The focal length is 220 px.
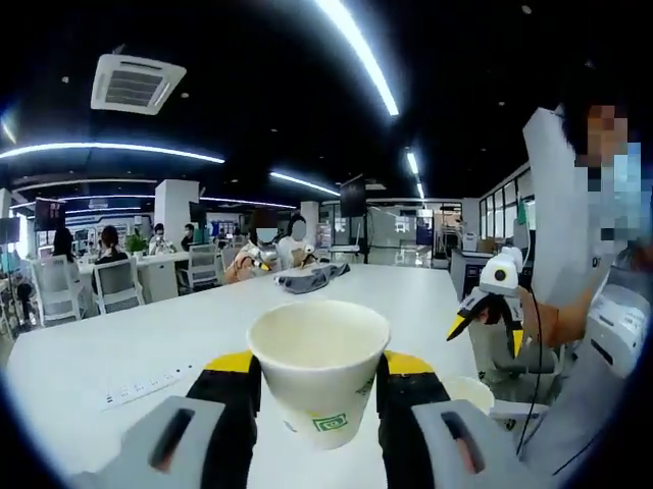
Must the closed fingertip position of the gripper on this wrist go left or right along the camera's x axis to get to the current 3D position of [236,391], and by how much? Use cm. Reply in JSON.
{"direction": "left", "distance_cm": 3.4}

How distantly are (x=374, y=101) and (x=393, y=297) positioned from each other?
250.6 cm

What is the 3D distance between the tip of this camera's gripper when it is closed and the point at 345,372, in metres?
0.050

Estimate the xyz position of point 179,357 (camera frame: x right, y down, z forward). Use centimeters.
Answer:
(-36.4, 25.3, 40.8)

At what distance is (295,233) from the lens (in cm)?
238.4

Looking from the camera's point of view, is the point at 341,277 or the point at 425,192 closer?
the point at 341,277

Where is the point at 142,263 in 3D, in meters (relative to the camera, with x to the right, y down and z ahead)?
(-2.189, 0.081, 1.910)

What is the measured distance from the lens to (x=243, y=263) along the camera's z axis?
1361 mm

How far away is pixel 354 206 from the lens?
6.258 feet

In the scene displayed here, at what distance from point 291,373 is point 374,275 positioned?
53.75 inches

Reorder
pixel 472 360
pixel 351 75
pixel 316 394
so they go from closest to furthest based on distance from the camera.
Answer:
pixel 316 394
pixel 472 360
pixel 351 75

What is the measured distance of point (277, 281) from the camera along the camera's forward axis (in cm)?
117.1

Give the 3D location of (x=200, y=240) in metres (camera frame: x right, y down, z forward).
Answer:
(-2.117, -0.270, 3.258)

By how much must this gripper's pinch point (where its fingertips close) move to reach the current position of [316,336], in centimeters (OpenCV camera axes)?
(-0.2, -0.2, -0.1)

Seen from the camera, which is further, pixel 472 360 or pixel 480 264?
pixel 480 264

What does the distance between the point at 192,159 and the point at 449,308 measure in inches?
188.27

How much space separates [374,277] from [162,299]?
245.2 centimetres

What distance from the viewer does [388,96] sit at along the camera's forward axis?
1808mm

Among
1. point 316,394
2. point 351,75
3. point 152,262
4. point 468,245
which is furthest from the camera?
point 468,245

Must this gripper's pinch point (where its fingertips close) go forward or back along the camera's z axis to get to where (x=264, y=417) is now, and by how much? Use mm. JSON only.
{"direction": "forward", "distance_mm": 150}

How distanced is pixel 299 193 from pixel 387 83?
4.516 m

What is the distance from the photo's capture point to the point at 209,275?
268.9cm

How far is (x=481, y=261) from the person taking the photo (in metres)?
2.320

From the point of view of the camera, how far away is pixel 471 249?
2.947m

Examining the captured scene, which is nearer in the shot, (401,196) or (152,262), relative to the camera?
(152,262)

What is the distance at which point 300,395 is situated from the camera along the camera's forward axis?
0.079 metres

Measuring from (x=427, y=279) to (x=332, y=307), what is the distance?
4.259ft
